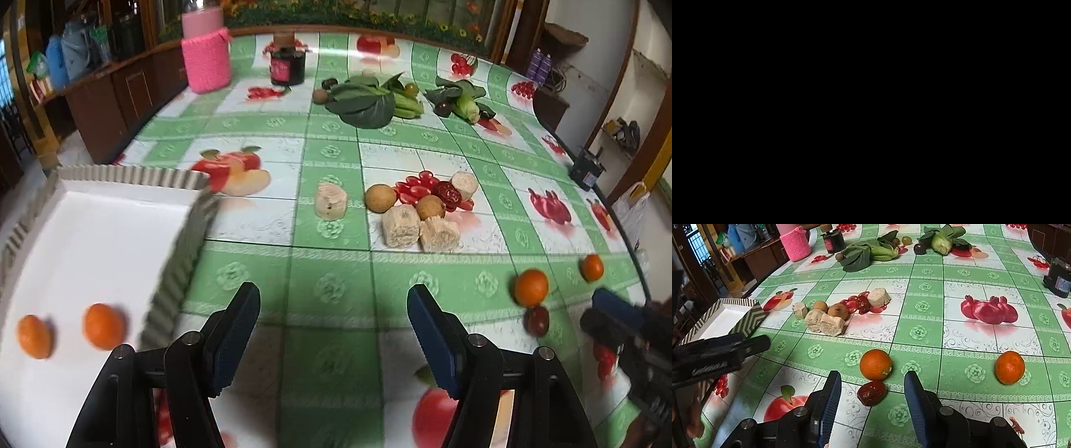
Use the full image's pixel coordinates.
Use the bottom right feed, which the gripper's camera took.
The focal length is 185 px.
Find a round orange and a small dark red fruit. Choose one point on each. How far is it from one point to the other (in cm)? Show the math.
Round orange: pixel (876, 364), depth ≈ 17.0 cm
Small dark red fruit: pixel (872, 392), depth ≈ 16.1 cm
Gap in the image plane ≈ 2.5 cm
Depth gap = 17.0 - 16.1 = 0.9 cm
Total distance = √(gap in the image plane² + depth gap²) = √(2.5² + 0.9²) = 2.7 cm
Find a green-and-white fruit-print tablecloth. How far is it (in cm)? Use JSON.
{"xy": [928, 303], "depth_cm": 25.2}
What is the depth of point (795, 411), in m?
0.075
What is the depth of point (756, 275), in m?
1.529
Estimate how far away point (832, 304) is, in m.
0.303
